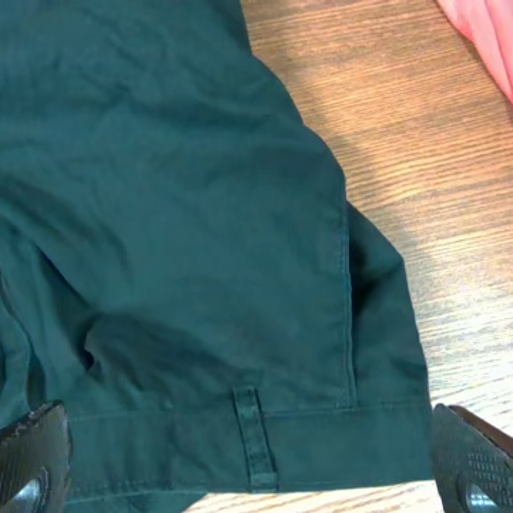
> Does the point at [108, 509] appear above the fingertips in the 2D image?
No
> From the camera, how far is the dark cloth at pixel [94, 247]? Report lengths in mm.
Approx. 268 mm
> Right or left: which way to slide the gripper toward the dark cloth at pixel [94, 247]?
Left
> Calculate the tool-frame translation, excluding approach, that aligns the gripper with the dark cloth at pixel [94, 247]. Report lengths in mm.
96 mm left and 36 mm down
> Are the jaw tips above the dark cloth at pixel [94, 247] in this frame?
No
